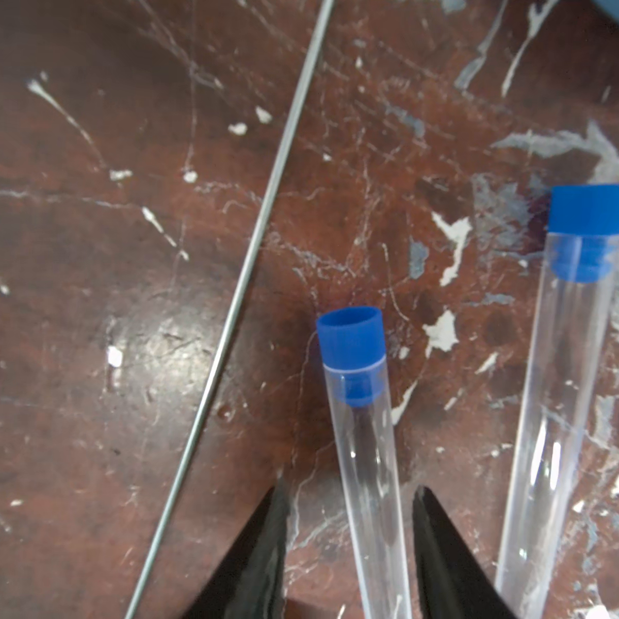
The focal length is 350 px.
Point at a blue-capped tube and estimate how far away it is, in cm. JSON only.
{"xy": [352, 329], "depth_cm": 7.6}
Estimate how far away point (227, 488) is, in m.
0.098
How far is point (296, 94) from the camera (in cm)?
7.5
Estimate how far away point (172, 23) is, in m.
0.070
